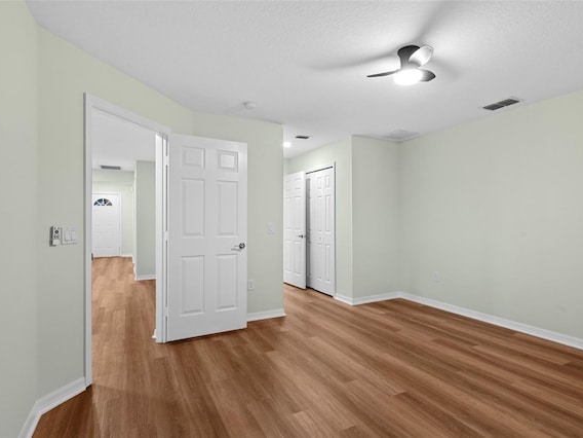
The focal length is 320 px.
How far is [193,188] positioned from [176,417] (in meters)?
2.14

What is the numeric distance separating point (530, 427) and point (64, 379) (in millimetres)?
3042

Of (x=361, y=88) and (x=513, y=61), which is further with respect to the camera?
(x=361, y=88)

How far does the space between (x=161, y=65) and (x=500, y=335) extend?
4218mm

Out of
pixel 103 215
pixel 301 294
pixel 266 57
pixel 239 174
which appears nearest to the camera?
pixel 266 57

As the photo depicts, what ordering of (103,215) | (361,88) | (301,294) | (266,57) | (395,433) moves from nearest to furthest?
(395,433), (266,57), (361,88), (301,294), (103,215)

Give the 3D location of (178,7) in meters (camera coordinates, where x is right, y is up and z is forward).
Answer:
(-0.67, 1.25, 1.92)

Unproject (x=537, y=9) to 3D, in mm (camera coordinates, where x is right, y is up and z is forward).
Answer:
(1466, 1246, 1890)

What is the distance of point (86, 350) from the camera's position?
2.42 meters

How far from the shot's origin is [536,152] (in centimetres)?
342

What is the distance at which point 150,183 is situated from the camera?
23.6ft

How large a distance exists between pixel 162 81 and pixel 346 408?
3.04 m

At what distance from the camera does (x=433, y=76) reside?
7.98 ft

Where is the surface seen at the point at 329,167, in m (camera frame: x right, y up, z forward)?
(0.64, 0.86, 5.28)

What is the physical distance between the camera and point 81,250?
240 cm

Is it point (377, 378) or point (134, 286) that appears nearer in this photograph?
point (377, 378)

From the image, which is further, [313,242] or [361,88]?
[313,242]

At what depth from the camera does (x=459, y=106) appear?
3542 mm

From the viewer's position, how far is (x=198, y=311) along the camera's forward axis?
3.43 metres

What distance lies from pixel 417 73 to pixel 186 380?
2.89m

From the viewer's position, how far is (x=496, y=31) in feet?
6.92

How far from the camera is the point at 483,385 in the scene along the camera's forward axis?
239 centimetres

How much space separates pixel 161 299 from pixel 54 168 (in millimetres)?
1629
